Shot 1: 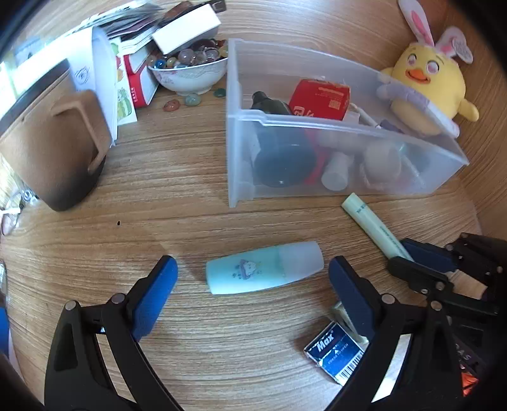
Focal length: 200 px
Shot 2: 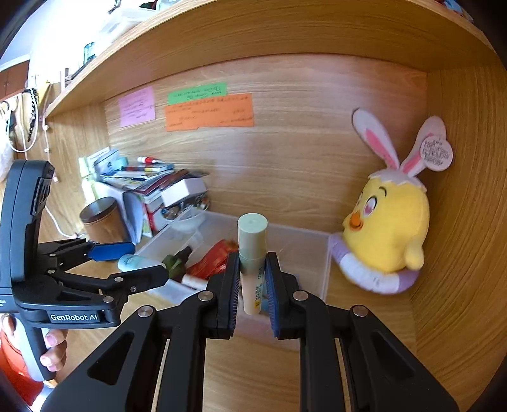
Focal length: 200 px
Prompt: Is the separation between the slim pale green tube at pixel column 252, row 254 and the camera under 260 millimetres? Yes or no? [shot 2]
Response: yes

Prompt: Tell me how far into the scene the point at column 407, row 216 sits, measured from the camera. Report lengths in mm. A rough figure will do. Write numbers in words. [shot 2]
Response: one hundred eighty millimetres

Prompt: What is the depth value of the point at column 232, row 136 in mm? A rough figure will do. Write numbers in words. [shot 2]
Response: three hundred sixty-one millimetres

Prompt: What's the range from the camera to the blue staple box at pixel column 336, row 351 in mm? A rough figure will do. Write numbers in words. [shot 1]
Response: eighty-seven millimetres

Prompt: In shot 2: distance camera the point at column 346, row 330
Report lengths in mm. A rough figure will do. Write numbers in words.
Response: sixty-one millimetres

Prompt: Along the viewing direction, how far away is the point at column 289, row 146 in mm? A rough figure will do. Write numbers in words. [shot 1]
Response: ninety-four millimetres

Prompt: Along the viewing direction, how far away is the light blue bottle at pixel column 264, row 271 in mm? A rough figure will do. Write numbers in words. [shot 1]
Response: one hundred seven millimetres

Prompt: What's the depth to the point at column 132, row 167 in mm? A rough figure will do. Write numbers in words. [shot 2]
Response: four hundred sixteen millimetres

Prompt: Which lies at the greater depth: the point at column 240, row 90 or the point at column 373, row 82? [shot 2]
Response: the point at column 240, row 90

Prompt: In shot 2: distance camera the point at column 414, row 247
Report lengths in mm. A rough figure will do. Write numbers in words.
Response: one hundred fifty-two millimetres

